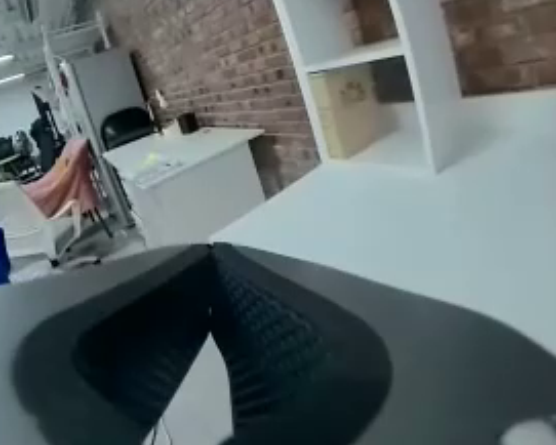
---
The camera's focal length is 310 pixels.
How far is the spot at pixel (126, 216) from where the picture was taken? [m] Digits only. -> 2.56
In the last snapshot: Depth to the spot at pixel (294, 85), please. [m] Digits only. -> 1.15
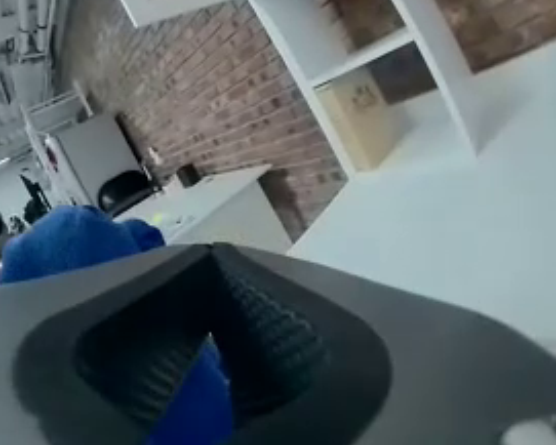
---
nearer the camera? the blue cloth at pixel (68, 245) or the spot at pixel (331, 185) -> blue cloth at pixel (68, 245)
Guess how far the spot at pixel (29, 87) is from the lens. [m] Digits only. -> 2.88
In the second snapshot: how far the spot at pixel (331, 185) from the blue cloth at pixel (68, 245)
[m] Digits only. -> 1.21
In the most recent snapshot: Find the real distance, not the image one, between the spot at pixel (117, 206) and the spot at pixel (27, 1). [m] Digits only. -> 1.85
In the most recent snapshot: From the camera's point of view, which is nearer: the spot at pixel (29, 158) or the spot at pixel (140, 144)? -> spot at pixel (140, 144)
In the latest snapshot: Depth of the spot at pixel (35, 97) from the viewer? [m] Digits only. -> 3.13
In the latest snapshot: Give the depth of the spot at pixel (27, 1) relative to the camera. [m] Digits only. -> 1.47
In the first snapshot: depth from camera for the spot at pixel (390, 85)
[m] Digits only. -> 0.83
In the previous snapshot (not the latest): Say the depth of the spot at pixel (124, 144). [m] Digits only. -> 2.28
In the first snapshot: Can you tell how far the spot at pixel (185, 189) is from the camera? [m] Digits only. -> 1.25
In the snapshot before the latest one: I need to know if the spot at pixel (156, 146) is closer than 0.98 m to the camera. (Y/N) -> N
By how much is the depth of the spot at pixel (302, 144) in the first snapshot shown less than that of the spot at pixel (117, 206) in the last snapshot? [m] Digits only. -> 0.93
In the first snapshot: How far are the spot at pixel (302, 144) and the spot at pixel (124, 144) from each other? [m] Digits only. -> 1.68
